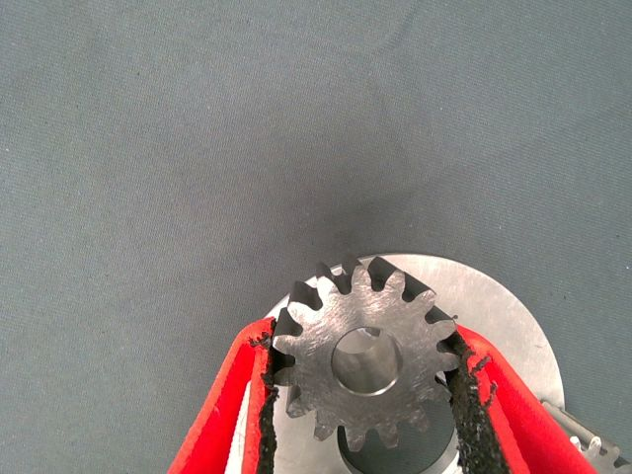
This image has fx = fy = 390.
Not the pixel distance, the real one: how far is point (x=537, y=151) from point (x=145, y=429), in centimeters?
19.5 centimeters
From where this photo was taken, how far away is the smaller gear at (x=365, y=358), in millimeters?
93 millimeters
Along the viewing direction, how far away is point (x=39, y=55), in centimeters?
13.7 centimeters
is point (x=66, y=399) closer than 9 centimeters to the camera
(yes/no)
No
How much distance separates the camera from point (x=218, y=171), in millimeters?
147 millimeters
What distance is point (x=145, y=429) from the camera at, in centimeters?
15.0 centimeters
